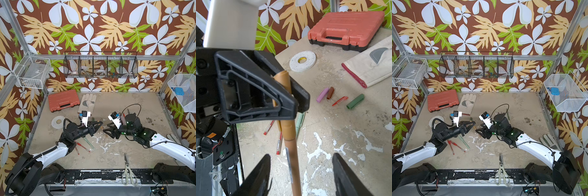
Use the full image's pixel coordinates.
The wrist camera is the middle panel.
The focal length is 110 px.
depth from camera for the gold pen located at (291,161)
~108 mm
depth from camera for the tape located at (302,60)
~494 mm
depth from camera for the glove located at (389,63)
~340 mm
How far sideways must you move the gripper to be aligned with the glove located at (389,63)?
right 274 mm
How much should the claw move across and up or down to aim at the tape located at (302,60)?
right 8 mm, then up 6 mm
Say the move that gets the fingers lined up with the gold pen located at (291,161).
left 9 mm, then down 12 mm
